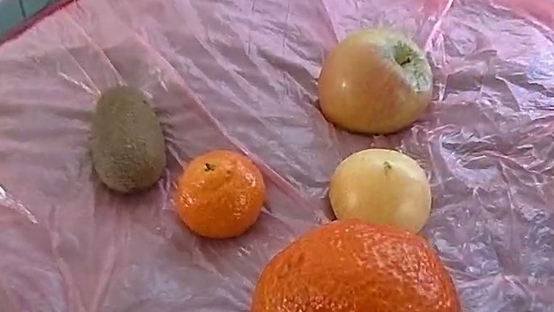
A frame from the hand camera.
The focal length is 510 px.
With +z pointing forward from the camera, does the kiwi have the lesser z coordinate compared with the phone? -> yes
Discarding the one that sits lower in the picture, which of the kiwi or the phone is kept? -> the phone
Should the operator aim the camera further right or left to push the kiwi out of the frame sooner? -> right
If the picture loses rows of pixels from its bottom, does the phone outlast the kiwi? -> yes
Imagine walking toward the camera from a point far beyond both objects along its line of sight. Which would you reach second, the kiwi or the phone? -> the kiwi
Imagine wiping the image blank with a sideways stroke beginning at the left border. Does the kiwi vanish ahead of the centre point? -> yes
